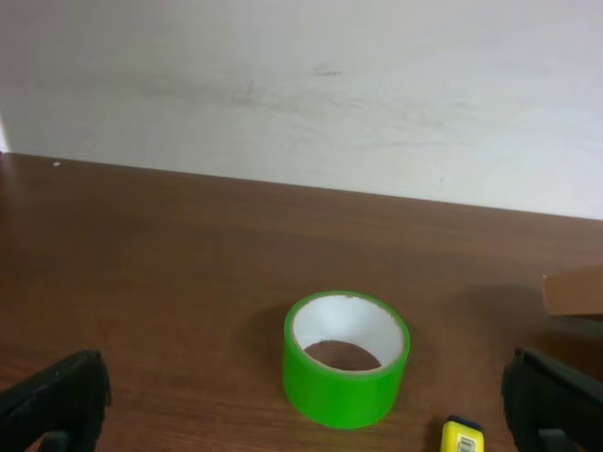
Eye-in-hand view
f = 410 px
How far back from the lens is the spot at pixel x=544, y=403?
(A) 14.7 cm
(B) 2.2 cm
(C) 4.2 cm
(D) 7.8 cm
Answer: D
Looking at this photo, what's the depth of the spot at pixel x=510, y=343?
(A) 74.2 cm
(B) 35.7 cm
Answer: B
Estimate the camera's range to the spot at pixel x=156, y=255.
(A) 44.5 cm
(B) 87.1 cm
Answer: A
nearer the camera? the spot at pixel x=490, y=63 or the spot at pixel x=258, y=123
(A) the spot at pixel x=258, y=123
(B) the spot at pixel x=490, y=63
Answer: B
